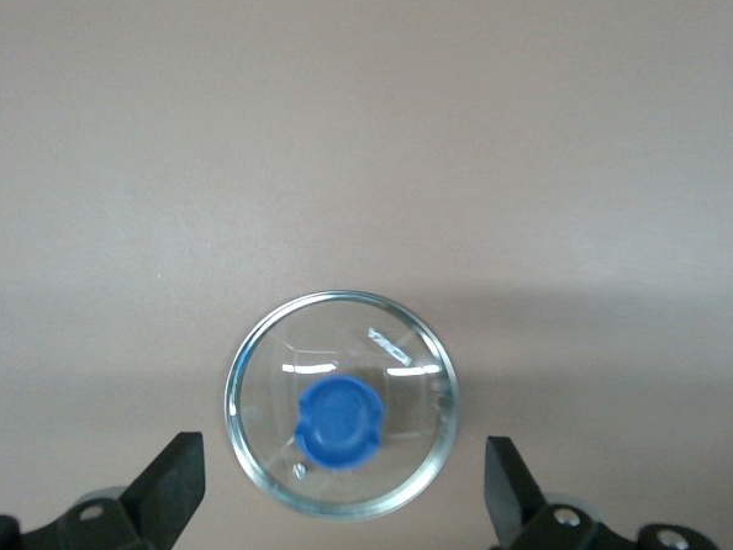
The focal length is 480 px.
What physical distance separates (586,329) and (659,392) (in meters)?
0.08

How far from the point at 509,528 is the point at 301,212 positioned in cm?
28.1

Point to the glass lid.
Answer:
[341, 418]

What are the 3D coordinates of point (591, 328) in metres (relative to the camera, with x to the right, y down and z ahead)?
(0.174, 0.041, 0.363)

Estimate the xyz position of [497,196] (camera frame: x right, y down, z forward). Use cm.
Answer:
(10.1, -6.0, 36.5)

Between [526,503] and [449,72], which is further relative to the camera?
[449,72]

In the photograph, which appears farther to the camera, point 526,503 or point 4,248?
point 4,248

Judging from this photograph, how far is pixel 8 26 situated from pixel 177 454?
396 millimetres

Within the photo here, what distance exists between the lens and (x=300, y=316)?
361mm

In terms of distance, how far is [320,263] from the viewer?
363mm

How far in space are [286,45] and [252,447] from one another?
1.004 feet

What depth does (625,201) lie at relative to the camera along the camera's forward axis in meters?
0.36

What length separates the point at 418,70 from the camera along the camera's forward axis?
0.37 metres

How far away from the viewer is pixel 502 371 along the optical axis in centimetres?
36.3

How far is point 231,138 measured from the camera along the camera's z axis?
1.196ft

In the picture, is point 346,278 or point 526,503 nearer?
point 526,503

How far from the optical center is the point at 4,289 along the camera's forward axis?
363mm

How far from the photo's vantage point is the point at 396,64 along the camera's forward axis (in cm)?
36.6
